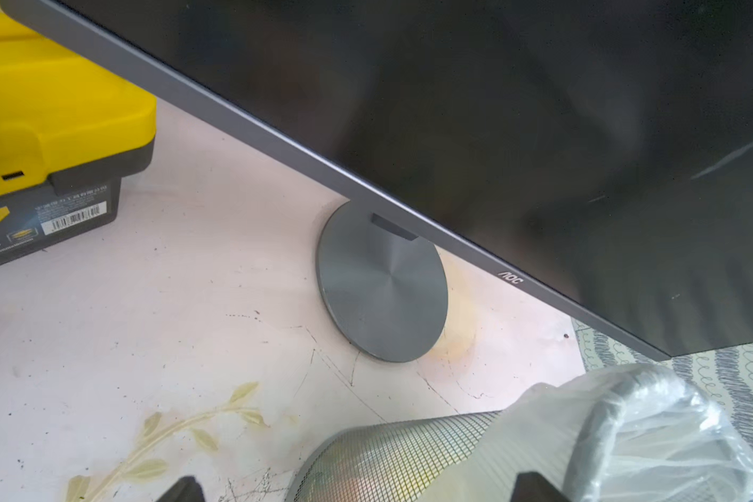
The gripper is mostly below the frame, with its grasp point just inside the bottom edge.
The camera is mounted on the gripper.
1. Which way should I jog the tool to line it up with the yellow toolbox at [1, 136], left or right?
Left, judging by the image.
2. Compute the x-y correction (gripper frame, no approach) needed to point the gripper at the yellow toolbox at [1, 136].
Move 15.5 centimetres left and 7.5 centimetres up.
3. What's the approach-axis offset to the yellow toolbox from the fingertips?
Around 10.4 centimetres to go.
